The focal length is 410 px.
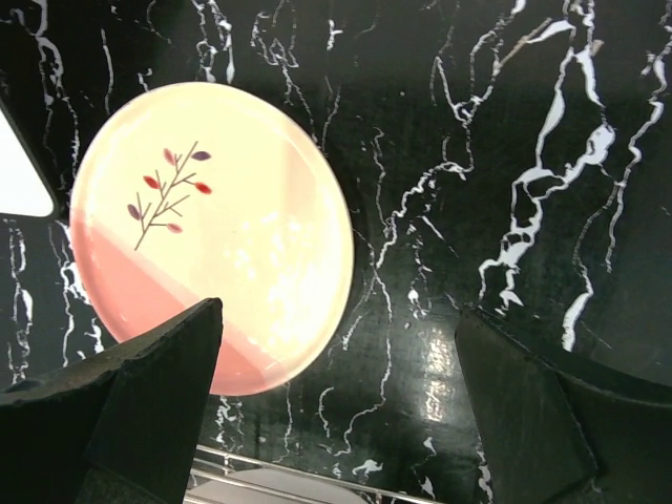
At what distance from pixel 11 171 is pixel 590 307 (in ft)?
1.246

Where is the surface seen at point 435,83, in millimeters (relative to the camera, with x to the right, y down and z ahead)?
(54, -97, 231)

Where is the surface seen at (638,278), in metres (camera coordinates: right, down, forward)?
(0.166, 0.012, 0.225)

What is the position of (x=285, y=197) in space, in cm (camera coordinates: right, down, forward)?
(-3.4, -3.7, 25.7)

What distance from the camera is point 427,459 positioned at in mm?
279

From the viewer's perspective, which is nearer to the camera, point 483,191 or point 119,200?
point 483,191

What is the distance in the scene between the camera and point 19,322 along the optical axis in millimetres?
346

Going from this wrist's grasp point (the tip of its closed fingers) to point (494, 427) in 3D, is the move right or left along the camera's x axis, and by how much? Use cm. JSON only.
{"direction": "right", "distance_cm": 4.3}

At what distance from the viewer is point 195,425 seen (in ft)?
0.403

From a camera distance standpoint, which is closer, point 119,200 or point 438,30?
point 438,30

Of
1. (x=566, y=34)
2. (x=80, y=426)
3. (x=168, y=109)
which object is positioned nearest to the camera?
(x=80, y=426)

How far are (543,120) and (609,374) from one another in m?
0.180

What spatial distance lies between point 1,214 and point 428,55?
34.5 cm

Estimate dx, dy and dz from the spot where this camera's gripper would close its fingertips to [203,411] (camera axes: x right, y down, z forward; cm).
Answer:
(-4.2, 3.0, -1.9)

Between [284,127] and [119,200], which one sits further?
[119,200]

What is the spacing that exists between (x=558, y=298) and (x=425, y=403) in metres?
0.107

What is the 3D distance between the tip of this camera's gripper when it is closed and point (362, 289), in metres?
0.118

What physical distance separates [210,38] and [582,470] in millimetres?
283

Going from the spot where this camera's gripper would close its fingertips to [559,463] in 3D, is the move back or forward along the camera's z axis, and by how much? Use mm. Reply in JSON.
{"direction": "back", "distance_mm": 72}

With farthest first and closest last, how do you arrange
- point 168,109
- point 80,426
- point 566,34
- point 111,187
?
point 111,187 > point 168,109 > point 566,34 > point 80,426

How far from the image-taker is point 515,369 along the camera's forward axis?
96mm

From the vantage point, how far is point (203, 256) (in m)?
0.281

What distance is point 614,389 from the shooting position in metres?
0.070

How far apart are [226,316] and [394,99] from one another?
0.179 m

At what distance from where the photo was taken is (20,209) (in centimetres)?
30.0

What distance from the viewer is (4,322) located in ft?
1.148

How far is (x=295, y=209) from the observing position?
0.842 ft
